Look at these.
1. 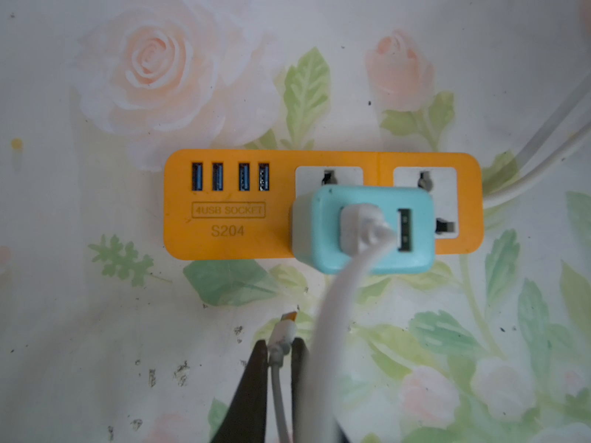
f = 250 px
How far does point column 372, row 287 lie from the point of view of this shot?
0.156 m

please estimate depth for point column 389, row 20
0.163 m

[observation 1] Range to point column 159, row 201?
0.140 m

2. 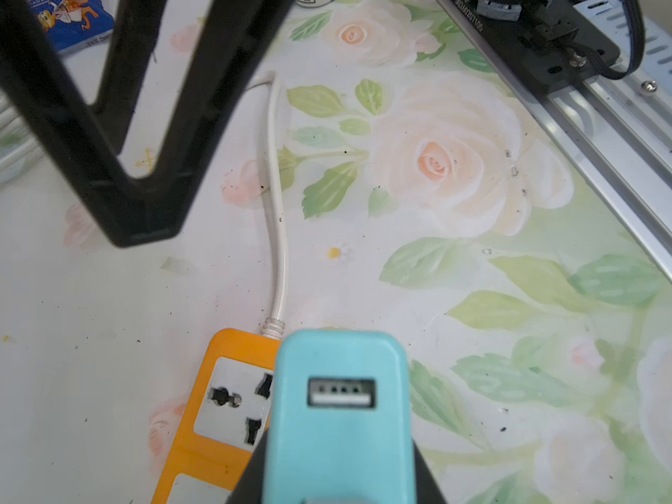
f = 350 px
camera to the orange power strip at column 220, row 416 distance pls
0.171 m

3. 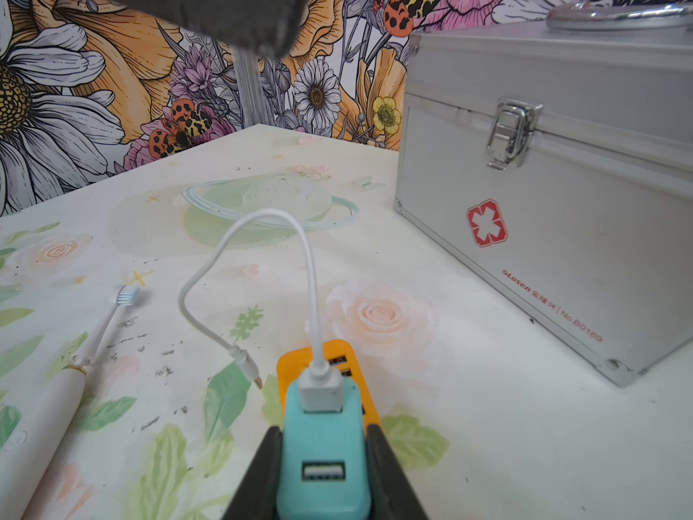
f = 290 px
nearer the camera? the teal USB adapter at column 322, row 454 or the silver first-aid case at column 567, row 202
the teal USB adapter

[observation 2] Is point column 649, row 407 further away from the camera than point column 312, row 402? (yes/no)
yes

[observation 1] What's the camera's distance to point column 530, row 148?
0.174 m

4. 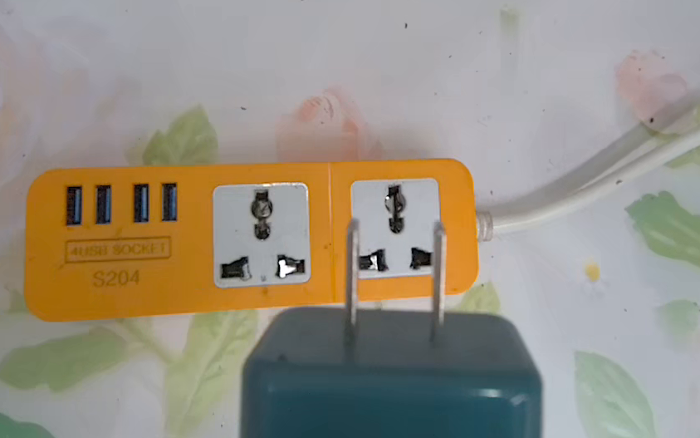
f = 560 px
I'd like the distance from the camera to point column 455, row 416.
0.084 m

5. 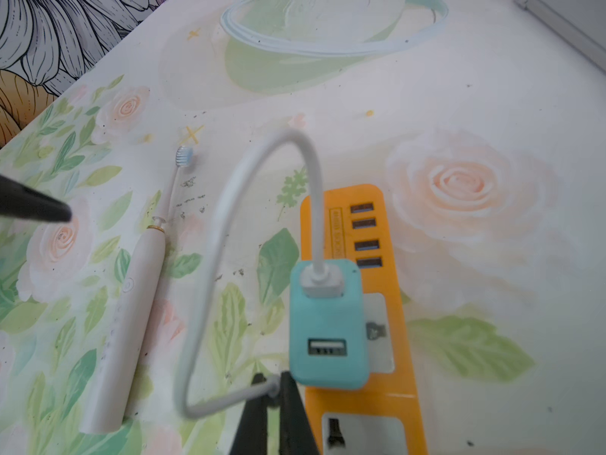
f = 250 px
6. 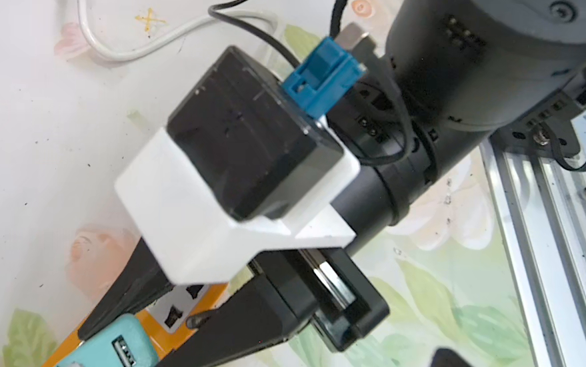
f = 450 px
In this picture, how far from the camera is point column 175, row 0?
0.385 m

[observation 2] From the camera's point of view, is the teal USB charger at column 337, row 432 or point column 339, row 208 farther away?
point column 339, row 208

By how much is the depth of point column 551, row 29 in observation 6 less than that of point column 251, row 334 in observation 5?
0.034 m

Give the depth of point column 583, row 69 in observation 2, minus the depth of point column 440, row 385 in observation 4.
0.174 m

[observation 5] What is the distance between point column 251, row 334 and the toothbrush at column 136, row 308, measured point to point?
0.090 m

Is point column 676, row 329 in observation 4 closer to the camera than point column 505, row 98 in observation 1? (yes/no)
no

